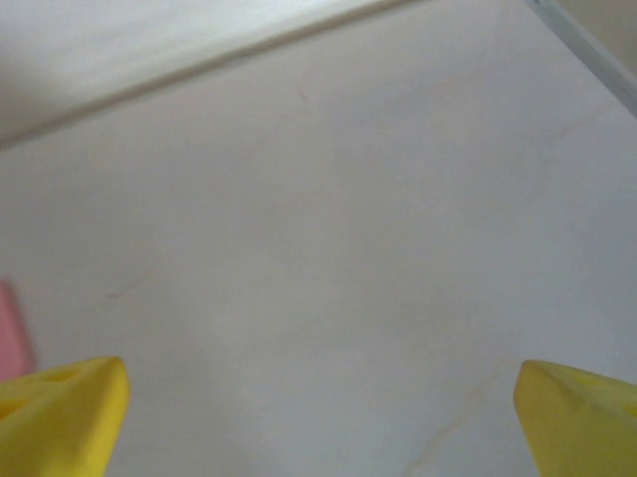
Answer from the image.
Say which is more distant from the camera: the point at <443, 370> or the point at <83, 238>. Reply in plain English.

Between the point at <443, 370> and the point at <83, 238>, the greater distance from the camera belongs to the point at <83, 238>.

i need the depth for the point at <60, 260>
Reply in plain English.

The range from the camera to the point at <60, 260> is 34.9 centimetres.

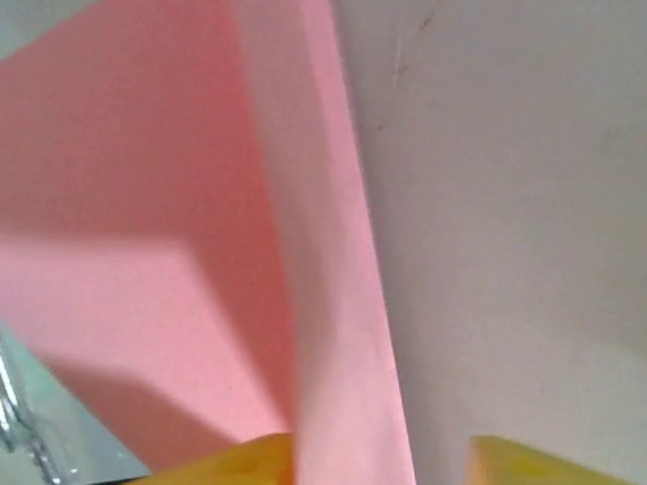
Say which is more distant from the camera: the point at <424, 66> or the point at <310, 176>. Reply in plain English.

Between the point at <424, 66> and the point at <310, 176>, the greater distance from the camera belongs to the point at <310, 176>.

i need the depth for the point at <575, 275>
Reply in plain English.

The range from the camera to the point at <575, 275> is 10.0 centimetres.

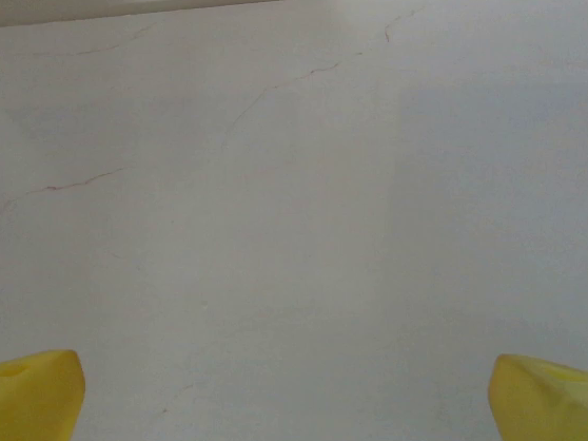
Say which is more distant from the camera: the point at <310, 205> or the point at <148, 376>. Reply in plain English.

Between the point at <310, 205> and the point at <148, 376>, the greater distance from the camera belongs to the point at <310, 205>.

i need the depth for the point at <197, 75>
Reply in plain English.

The range from the camera to the point at <197, 75> is 30.9 centimetres.

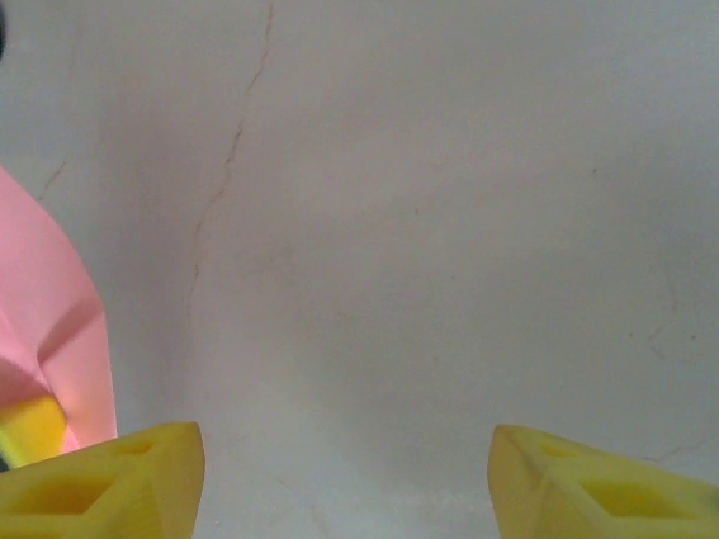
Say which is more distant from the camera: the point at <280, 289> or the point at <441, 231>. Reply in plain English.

Between the point at <280, 289> and the point at <441, 231>, the greater distance from the camera belongs to the point at <280, 289>.

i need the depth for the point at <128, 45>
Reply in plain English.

The range from the camera to the point at <128, 45> is 21.8 centimetres.

